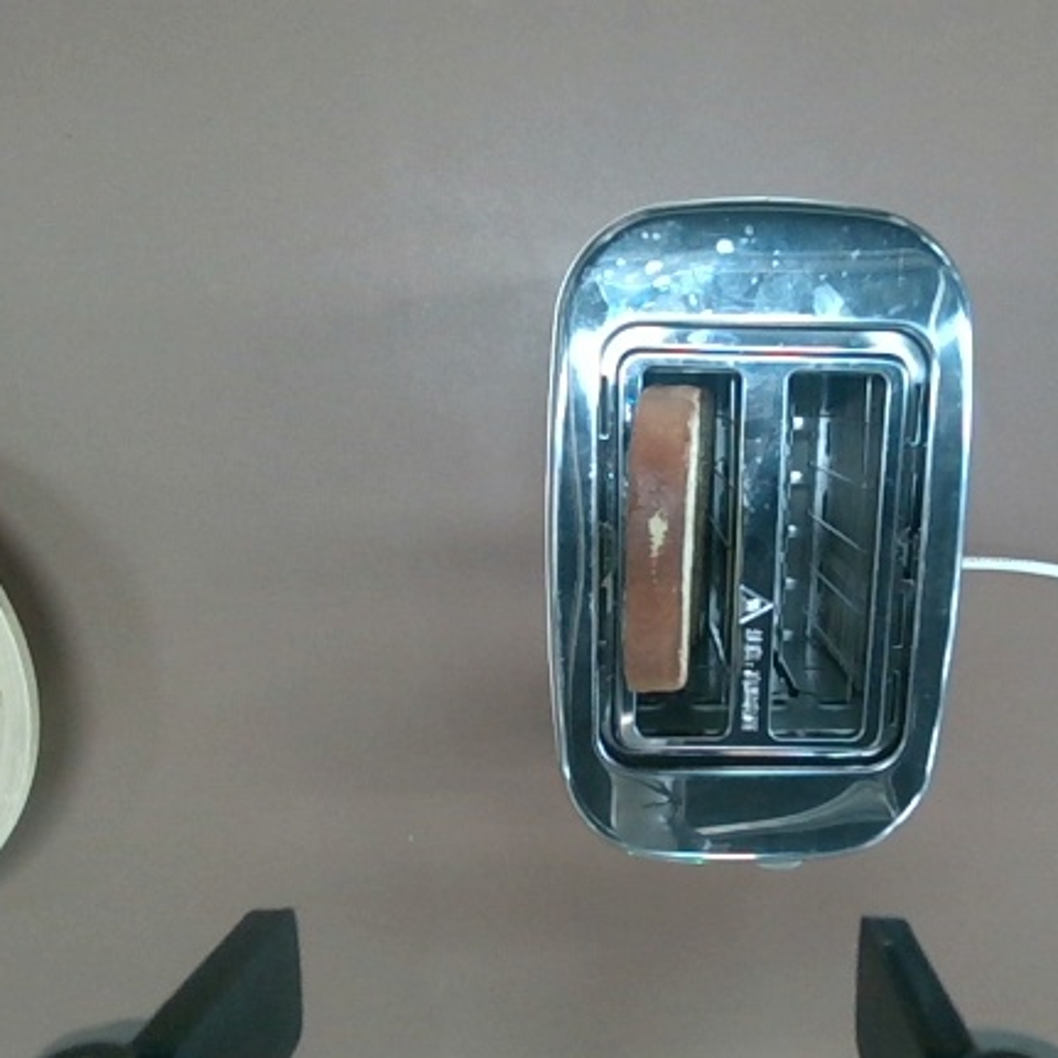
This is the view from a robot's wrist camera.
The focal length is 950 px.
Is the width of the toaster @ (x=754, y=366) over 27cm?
no
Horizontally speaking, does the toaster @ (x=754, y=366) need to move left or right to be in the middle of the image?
left
